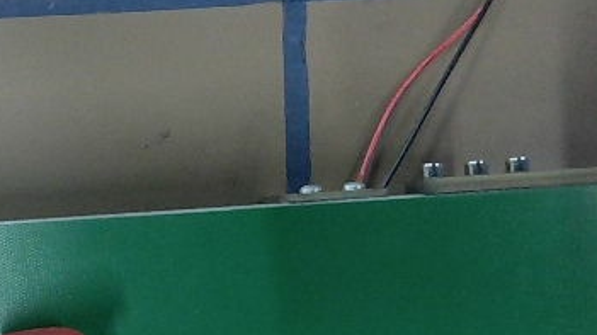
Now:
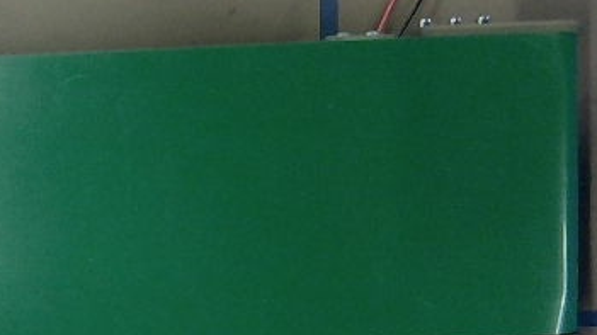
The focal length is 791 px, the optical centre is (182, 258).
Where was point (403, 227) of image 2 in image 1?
out of view
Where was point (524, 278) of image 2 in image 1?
out of view
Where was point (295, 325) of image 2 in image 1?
out of view
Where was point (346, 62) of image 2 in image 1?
[315, 231]
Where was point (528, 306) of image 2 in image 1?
out of view
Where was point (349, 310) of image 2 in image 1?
out of view
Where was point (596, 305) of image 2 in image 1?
out of view
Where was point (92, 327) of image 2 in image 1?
out of view
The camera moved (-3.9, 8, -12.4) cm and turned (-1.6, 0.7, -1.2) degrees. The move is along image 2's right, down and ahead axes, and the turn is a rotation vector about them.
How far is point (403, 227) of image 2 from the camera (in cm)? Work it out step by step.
Same point in image 1: out of view, so can't triangulate
Depth ≈ 39.2 cm
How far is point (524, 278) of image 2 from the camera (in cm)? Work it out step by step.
Same point in image 1: out of view, so can't triangulate
Depth ≈ 39.3 cm
